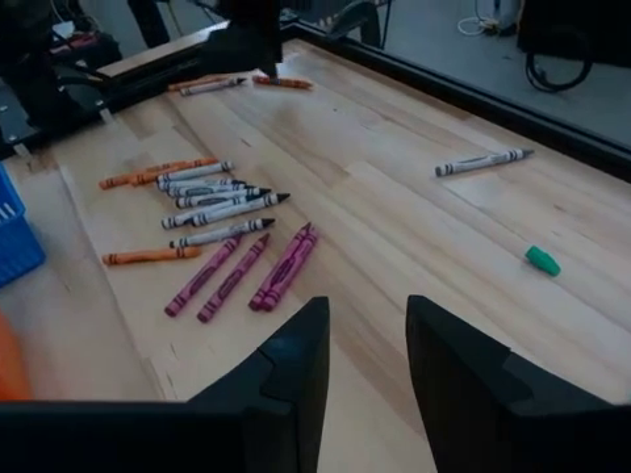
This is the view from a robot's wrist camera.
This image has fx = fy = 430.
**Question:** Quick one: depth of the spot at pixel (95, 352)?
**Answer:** about 12.1 in

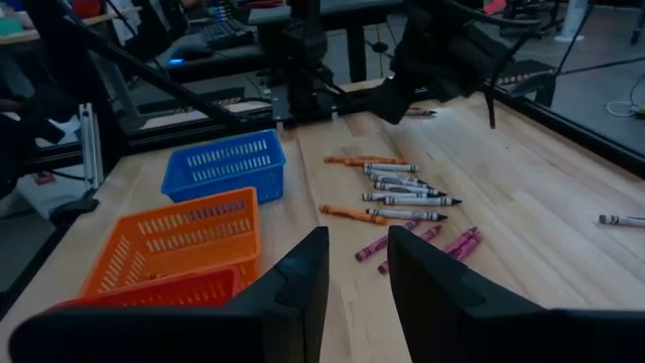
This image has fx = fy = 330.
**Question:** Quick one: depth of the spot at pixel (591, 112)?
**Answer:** about 89.3 in

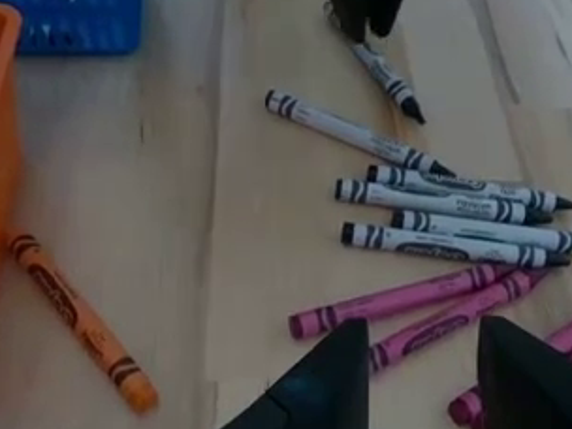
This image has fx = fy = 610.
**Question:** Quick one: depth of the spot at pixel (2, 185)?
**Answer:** about 8.6 in

